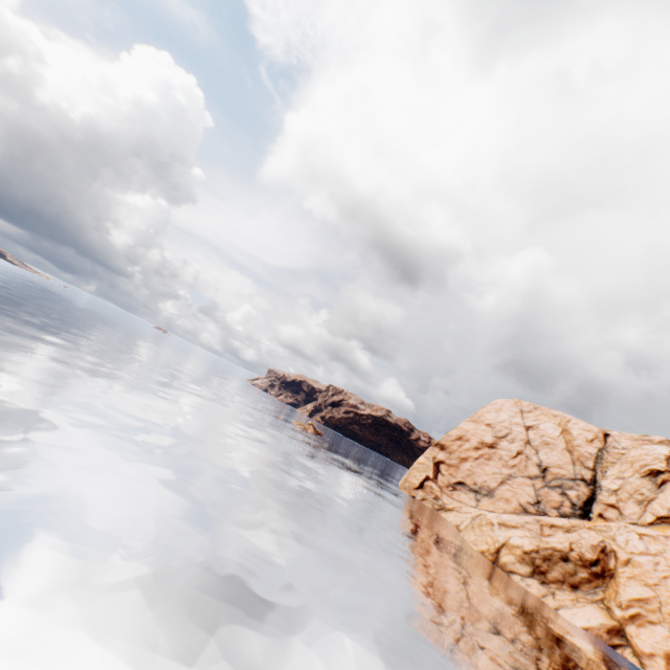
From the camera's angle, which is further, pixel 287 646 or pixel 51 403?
pixel 51 403

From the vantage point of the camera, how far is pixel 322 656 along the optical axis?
12.1m

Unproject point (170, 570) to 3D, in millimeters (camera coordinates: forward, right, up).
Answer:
(12648, -6225, -8874)

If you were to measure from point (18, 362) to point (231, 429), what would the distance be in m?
21.7

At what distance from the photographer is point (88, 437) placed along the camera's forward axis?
20.4m

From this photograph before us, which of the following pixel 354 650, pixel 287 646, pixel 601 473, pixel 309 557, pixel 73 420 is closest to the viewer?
pixel 287 646

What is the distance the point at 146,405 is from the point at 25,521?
930 inches

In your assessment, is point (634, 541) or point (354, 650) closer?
point (354, 650)

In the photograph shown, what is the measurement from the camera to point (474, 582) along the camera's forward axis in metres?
28.8

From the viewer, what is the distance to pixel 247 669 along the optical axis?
10125 millimetres

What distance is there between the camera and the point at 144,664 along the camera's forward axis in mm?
8820

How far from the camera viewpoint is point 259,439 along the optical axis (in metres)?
44.3

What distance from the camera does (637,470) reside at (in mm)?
46250

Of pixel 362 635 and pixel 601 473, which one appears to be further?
pixel 601 473

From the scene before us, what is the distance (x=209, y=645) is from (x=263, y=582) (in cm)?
457

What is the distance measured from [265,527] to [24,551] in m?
12.0

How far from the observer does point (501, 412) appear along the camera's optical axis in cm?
7388

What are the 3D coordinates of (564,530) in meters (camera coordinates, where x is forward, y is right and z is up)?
(42.06, 28.85, -24.51)

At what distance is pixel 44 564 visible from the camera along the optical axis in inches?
405

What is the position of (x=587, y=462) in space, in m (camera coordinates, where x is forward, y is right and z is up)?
(58.06, 43.82, -22.05)

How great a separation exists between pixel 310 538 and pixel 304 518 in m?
2.90

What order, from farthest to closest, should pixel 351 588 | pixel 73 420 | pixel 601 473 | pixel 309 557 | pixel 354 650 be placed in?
1. pixel 601 473
2. pixel 73 420
3. pixel 309 557
4. pixel 351 588
5. pixel 354 650

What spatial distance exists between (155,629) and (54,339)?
46657 mm
